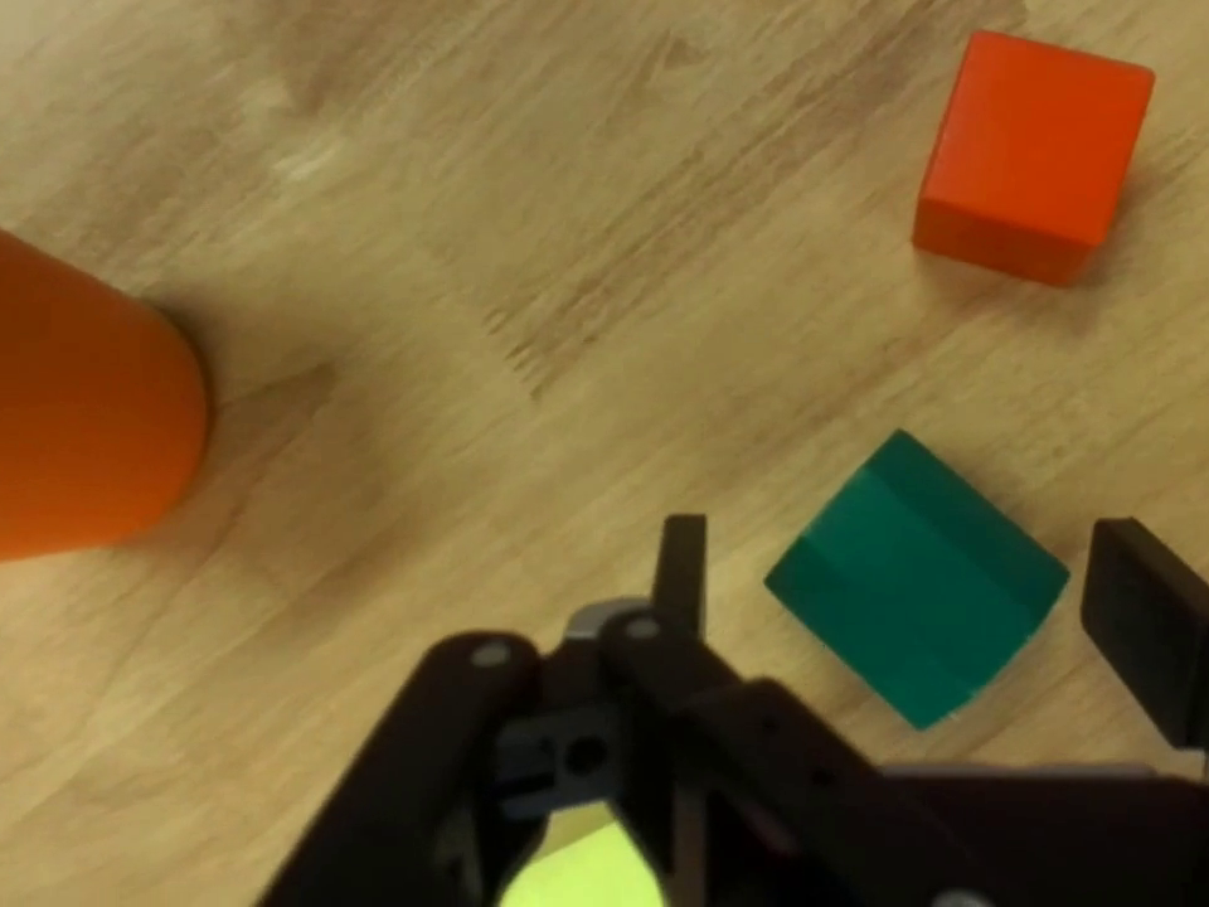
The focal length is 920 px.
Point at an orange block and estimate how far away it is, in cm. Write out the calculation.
Location: (1052, 102)
Endpoints: (940, 132), (1122, 184)
Apparent size = √((1122 - 940)² + (184 - 132)²) = 189 px
Real size ≈ 3.2 cm
Depth = focal length · real size / apparent size = 920 · 3.2 / 189 = 15.6 cm
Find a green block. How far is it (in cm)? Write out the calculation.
Location: (917, 581)
Endpoints: (829, 504), (1007, 661)
Apparent size = √((1007 - 829)² + (661 - 504)²) = 237 px
Real size ≈ 3.7 cm
Depth = focal length · real size / apparent size = 920 · 3.7 / 237 = 14.4 cm
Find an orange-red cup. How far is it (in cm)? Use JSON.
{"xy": [61, 379], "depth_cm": 16.0}
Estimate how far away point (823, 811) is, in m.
0.081
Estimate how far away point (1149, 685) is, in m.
0.141
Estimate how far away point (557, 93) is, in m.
0.203
